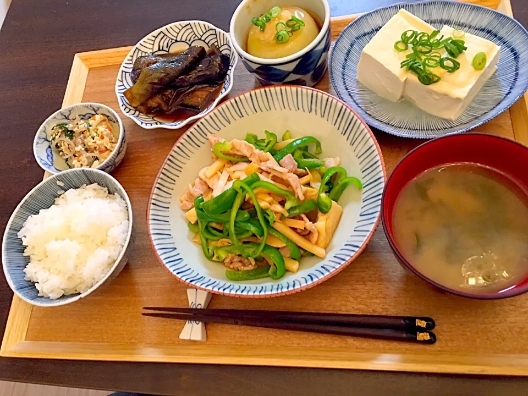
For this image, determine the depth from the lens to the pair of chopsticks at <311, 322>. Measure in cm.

It's about 43.5 cm away.

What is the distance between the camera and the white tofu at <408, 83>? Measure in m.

The white tofu at <408, 83> sits about 0.493 m away.

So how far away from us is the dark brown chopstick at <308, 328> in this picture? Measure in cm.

The camera is 43.4 cm from the dark brown chopstick at <308, 328>.

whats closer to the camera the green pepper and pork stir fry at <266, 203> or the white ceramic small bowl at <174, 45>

Closer: the green pepper and pork stir fry

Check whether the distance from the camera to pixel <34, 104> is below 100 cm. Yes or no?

Yes

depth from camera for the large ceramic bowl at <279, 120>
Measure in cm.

It's 51.2 cm away.

